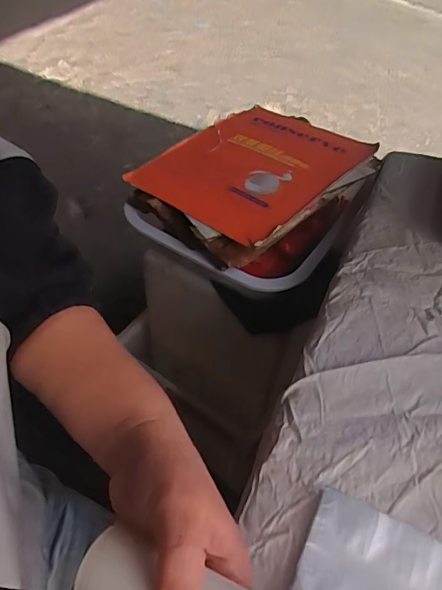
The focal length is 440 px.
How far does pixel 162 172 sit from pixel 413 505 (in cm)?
50.8

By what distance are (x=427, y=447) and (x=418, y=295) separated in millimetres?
167

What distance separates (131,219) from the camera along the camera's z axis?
613 millimetres

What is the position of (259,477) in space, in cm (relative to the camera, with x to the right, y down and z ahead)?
(2.9, 13.9, 33.8)

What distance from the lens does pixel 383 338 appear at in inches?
16.45

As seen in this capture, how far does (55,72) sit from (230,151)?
1594 millimetres

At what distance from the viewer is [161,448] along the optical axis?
0.229m

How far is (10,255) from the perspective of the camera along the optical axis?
24.9cm

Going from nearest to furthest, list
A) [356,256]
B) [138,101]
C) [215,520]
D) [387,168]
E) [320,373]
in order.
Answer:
[215,520], [320,373], [356,256], [387,168], [138,101]

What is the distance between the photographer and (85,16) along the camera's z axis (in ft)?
6.831

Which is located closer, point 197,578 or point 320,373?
point 197,578

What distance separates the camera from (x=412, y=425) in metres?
0.359

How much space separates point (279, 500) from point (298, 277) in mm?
301

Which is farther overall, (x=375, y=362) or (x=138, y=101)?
(x=138, y=101)

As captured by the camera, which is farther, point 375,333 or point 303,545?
point 375,333

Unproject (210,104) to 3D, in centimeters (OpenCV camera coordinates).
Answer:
(-4.6, -83.2, 192.7)

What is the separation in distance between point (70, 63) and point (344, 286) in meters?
1.932

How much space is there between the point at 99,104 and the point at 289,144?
1379mm

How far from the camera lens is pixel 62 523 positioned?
376 millimetres

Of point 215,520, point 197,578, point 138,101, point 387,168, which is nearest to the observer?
point 197,578

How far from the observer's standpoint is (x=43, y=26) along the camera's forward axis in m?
2.035

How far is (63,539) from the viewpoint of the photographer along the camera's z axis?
36.7cm

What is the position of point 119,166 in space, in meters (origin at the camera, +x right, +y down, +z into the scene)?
(-0.359, -0.455, 1.563)
